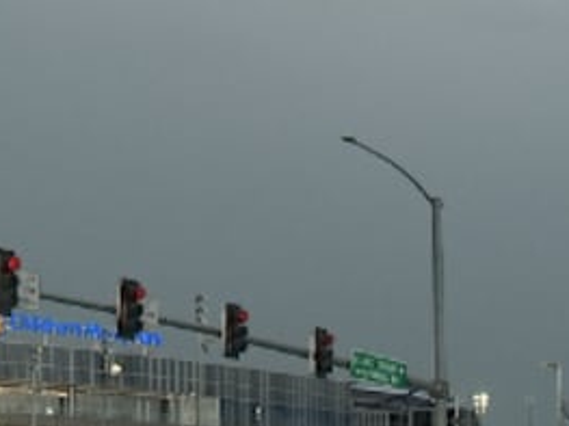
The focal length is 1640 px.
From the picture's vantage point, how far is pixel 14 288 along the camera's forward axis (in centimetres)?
2967

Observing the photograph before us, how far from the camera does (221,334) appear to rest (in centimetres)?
3470

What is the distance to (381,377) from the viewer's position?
40747 mm

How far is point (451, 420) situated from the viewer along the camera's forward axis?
43923 millimetres

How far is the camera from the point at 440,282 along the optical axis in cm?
4089
